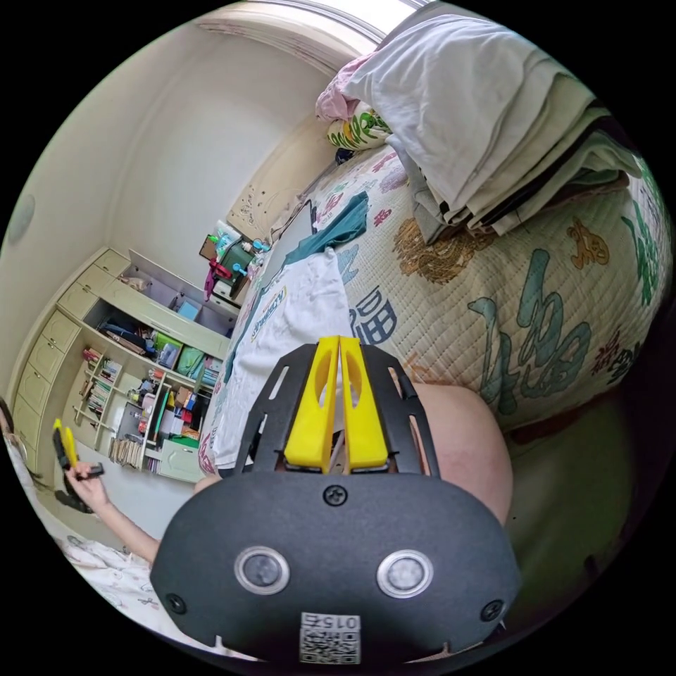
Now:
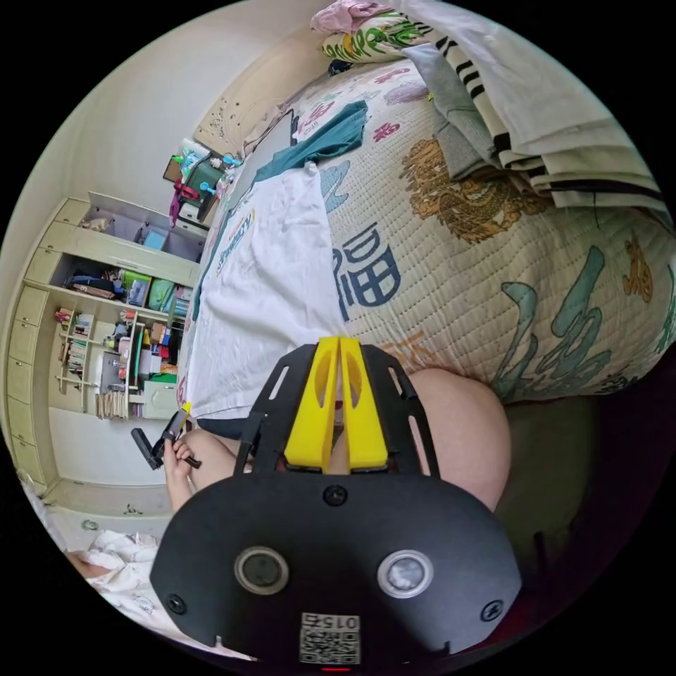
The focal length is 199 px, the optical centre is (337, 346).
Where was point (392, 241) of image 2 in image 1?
[390, 296]
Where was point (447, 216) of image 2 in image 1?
[424, 270]
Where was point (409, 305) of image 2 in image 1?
[404, 336]
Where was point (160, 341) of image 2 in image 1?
[185, 406]
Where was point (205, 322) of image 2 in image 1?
[238, 380]
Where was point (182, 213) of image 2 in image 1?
[215, 290]
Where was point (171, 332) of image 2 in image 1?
[196, 398]
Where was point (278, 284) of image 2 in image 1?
[307, 338]
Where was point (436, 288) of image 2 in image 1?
[421, 319]
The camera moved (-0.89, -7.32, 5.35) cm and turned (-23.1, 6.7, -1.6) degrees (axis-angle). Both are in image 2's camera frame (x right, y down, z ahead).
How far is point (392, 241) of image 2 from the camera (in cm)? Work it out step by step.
In image 1: (390, 296)
Lens distortion: too large to triangulate
Depth ≈ 20.4 cm
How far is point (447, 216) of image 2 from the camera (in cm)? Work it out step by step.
In image 1: (424, 270)
Lens distortion: too large to triangulate
Depth ≈ 16.2 cm
